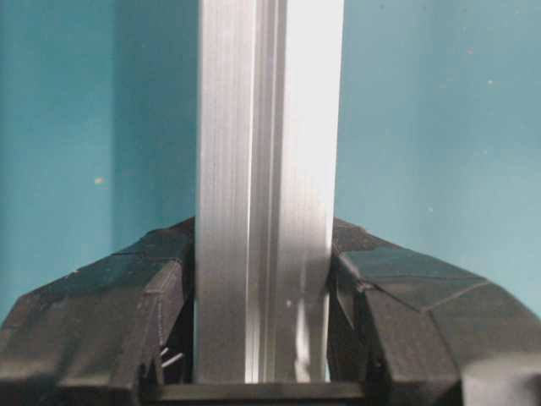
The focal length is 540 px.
### Estimate depth: point (x=24, y=13).
24.5 cm.

### Estimate depth: point (x=204, y=195).
11.3 cm.

### Estimate depth: point (x=211, y=196).
11.4 cm.

### Estimate depth: point (x=45, y=64).
24.7 cm.

### Estimate depth: point (x=210, y=41).
10.9 cm.

### Estimate depth: point (x=117, y=91).
25.0 cm.

